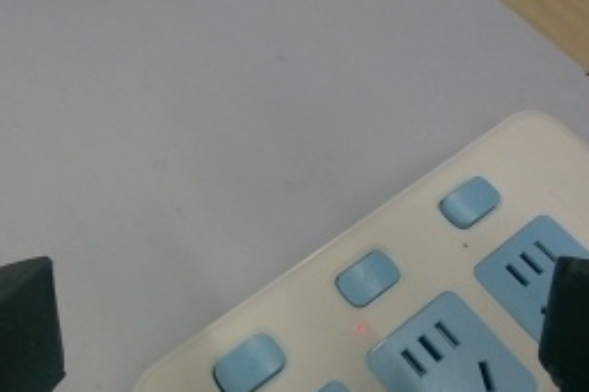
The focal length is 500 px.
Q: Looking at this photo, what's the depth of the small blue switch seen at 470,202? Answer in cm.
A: 15.0 centimetres, roughly.
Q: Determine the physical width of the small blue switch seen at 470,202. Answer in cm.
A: Best guess: 1.1 centimetres.
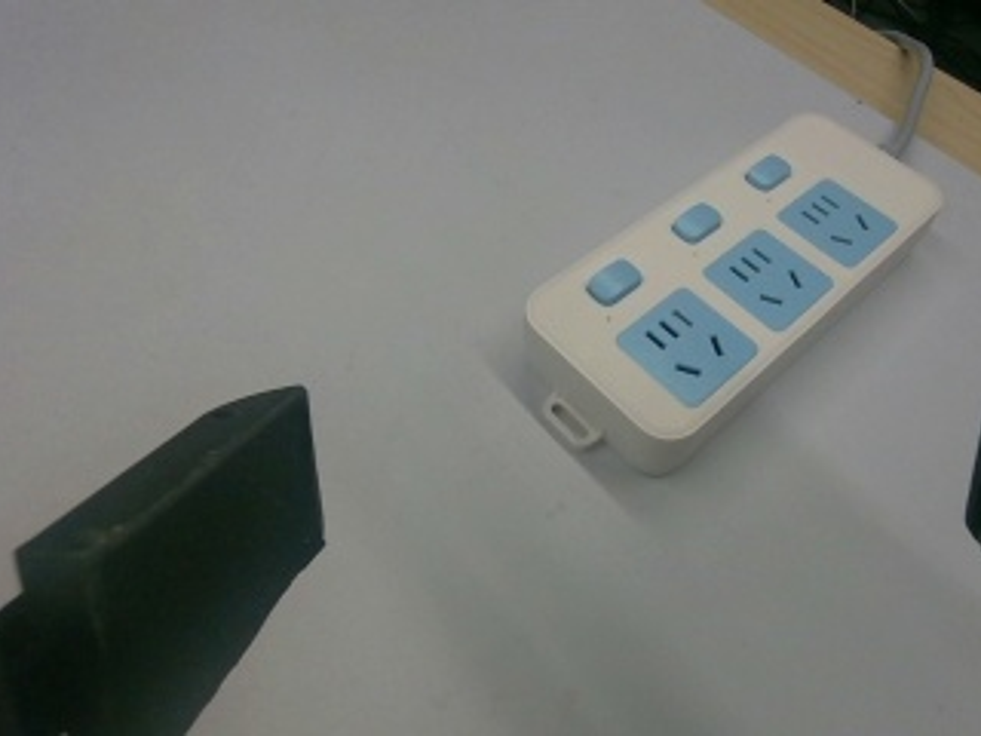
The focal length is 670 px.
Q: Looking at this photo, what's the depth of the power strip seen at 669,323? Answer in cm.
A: 21.3 centimetres, roughly.
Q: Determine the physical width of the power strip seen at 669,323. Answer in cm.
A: Best guess: 7.1 centimetres.
